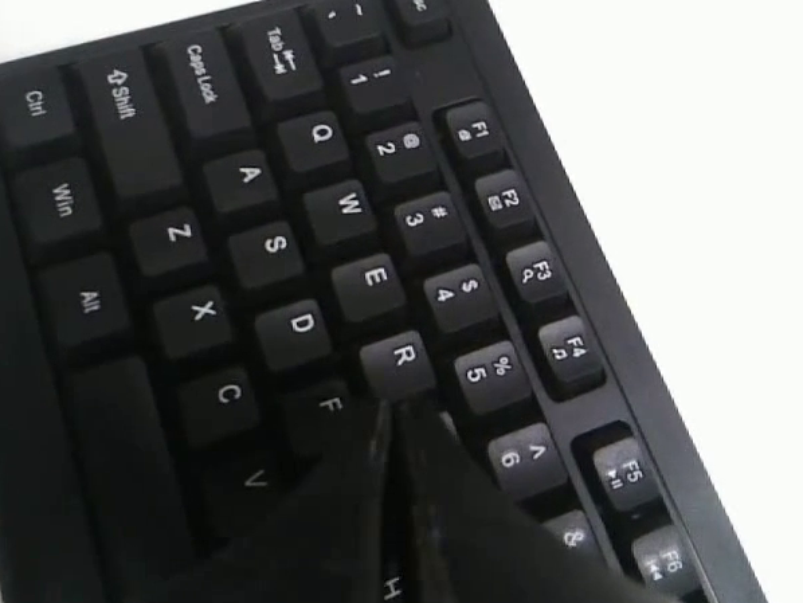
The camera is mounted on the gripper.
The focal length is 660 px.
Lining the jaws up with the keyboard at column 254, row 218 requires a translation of 0.030 m left and 0.037 m up.
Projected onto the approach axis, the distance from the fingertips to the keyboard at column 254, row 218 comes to 0.047 m.
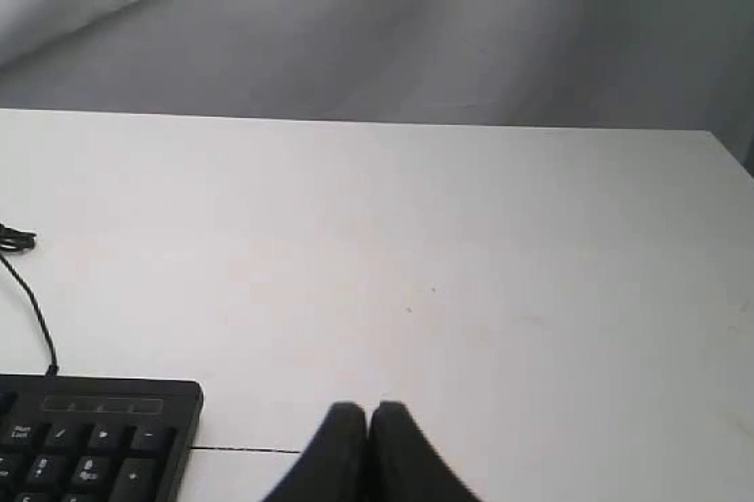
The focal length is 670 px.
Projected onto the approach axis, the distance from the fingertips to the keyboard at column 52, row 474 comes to 0.143 m.
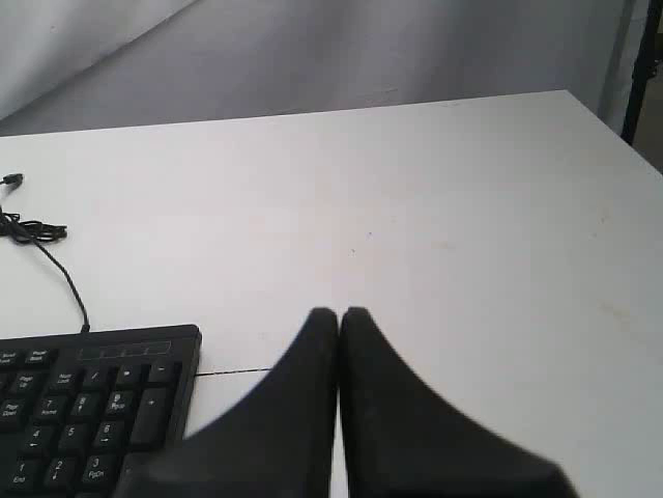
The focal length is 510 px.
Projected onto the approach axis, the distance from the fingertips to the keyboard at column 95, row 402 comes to 0.139 m.
